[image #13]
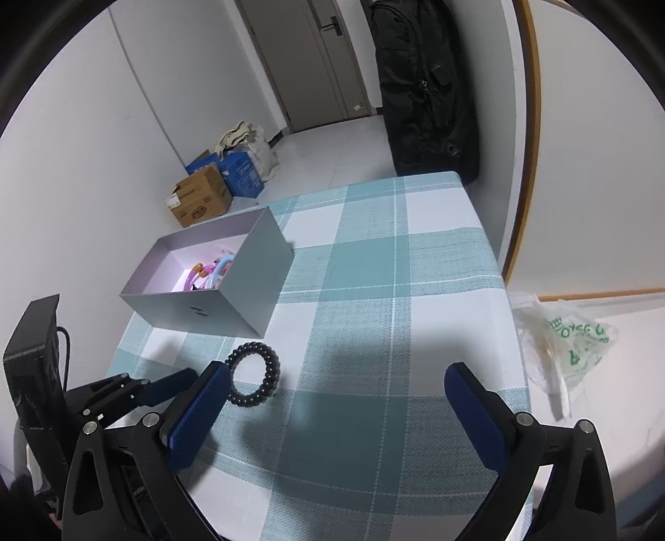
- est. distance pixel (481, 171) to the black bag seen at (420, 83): 19.9 cm
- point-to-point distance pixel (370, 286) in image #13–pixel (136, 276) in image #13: 26.7 cm
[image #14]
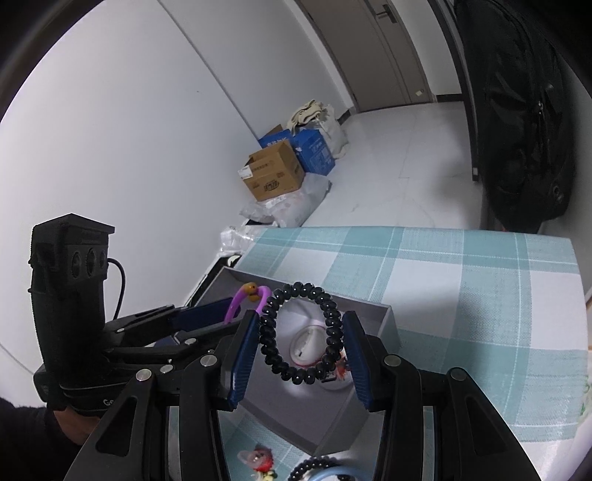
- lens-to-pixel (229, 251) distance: 111.0 cm
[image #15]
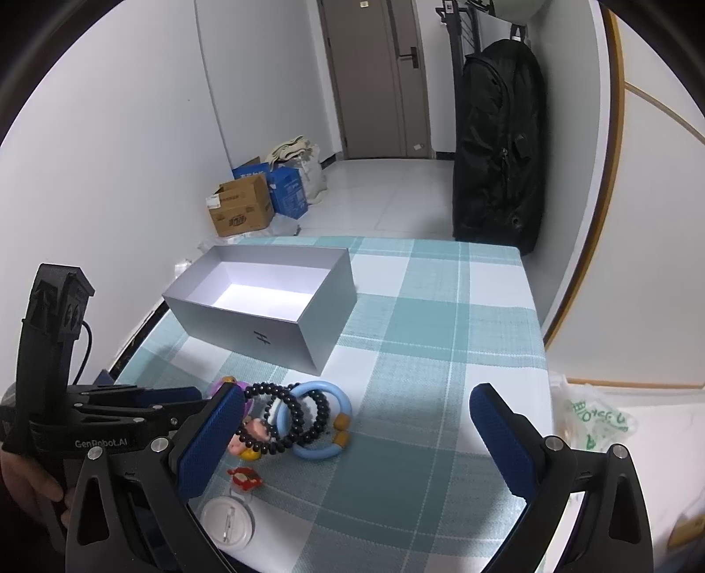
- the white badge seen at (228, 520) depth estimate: 12.7 cm
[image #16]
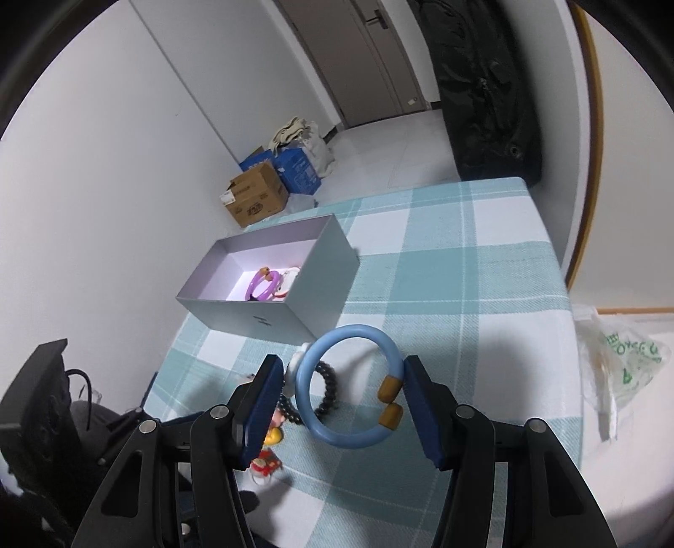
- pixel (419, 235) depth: 24.6 cm
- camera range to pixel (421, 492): 10.9 cm
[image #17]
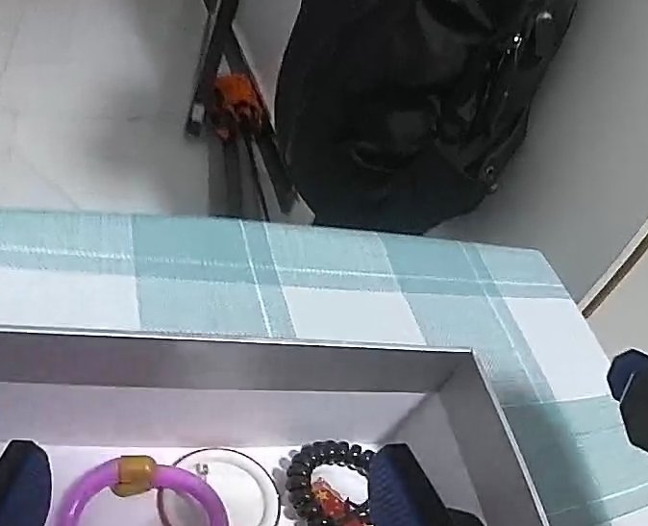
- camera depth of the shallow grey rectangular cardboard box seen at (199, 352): 16.6 cm
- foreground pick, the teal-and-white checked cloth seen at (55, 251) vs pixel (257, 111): The teal-and-white checked cloth seen at (55, 251)
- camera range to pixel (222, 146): 110.3 cm
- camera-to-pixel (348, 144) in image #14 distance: 153.2 cm
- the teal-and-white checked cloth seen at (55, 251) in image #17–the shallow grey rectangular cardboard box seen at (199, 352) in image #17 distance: 11.9 cm
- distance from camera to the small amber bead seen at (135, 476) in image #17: 16.9 cm
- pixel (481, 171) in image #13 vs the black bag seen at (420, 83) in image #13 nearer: The black bag seen at (420, 83) in image #13
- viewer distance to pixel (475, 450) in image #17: 19.4 cm
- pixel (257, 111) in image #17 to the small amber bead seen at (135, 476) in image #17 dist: 100.3 cm
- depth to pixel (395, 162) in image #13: 46.4 cm
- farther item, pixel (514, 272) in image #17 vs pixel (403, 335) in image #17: Pixel (514, 272) in image #17
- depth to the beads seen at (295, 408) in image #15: 16.9 cm
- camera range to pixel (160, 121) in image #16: 78.2 cm
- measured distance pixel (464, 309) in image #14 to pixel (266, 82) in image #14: 166.2 cm
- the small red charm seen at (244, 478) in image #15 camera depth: 13.8 cm
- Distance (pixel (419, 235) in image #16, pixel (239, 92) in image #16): 168.2 cm
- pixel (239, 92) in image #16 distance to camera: 116.8 cm
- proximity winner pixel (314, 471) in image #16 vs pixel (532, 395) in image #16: Pixel (532, 395) in image #16
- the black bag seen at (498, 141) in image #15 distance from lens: 31.9 cm
